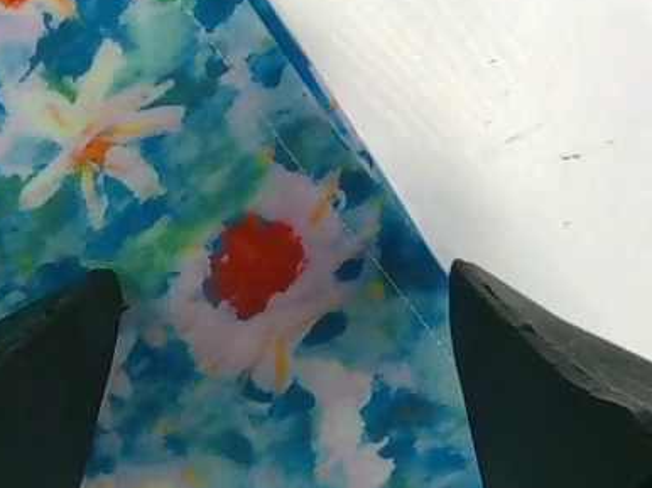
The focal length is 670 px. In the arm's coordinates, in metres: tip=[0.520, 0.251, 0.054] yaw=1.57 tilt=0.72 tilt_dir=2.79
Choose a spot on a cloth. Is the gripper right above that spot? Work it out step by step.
Cloth: at (16, 90)
Where the gripper would land: (268, 265)
Error right in the image ≈ -0.052 m
Error up in the image ≈ 0.044 m
Image right, in the arm's axes = (cos(yaw), sin(yaw)) = (cos(1.57), sin(1.57)) = (0.001, 1.000)
Image up, in the arm's axes = (-sin(yaw), cos(yaw)) = (-1.000, 0.001)
Move = error right × image right + error up × image up = -0.052 × (0.001, 1.000) + 0.044 × (-1.000, 0.001) = (-0.044, -0.052) m
Target = tip + move = (0.520, 0.251) + (-0.044, -0.052) = (0.476, 0.199) m
Distance to move = √((-0.044)² + (-0.052)²) = 0.068 m
Lined up (within 0.02 m)? 0.068 ≥ 0.02, so no
